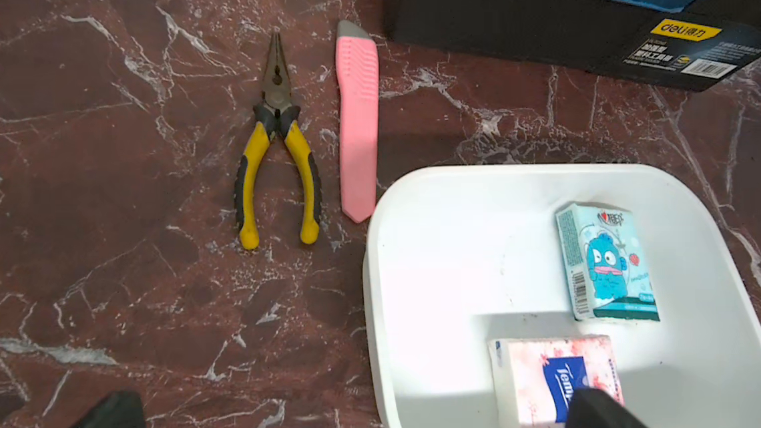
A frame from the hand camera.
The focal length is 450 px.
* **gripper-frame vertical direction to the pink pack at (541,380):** Down.
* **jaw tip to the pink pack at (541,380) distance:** 22.0 centimeters.
